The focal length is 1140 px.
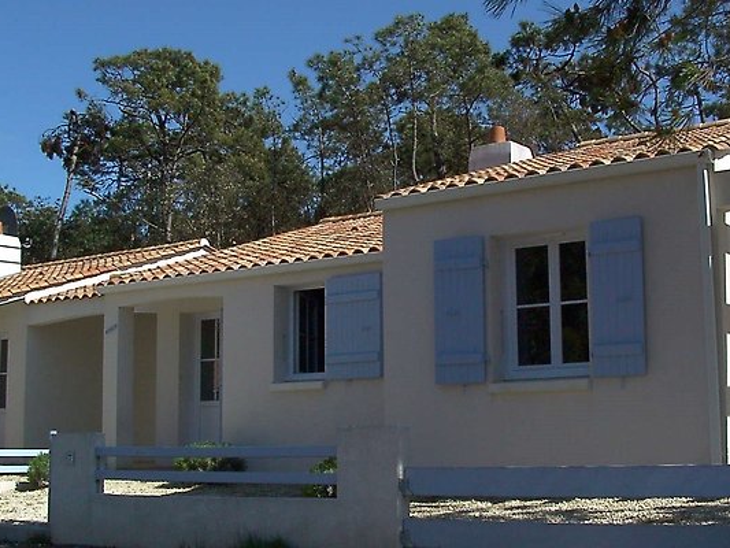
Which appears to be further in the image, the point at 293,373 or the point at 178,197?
the point at 178,197

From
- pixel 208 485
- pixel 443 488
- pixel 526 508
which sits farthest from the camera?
pixel 208 485

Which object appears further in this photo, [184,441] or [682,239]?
[184,441]

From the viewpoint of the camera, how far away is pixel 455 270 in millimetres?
12510

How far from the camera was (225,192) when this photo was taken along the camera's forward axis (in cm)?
3615

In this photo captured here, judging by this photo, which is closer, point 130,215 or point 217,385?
point 217,385

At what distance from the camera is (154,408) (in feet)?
60.5

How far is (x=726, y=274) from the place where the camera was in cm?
1135

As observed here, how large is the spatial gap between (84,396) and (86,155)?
22120 millimetres

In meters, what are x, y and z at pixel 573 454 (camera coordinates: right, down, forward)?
(2.14, 1.85, 11.68)

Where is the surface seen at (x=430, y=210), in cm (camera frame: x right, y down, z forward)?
(75, -73, 1302)

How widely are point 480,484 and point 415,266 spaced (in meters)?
4.83

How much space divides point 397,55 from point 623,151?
77.2 feet

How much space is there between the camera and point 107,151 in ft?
131

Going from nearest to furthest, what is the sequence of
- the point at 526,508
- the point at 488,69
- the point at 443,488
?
the point at 443,488
the point at 526,508
the point at 488,69

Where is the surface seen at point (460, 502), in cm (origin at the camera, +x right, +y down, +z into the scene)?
(95, 227, 1131)

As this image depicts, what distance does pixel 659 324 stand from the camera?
11185 mm

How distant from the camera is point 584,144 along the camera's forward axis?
16.3 m

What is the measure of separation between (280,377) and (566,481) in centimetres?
773

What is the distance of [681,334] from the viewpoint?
1104cm

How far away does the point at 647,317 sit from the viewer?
443 inches

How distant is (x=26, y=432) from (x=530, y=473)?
12924 mm

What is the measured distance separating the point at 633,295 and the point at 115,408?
8.87 metres
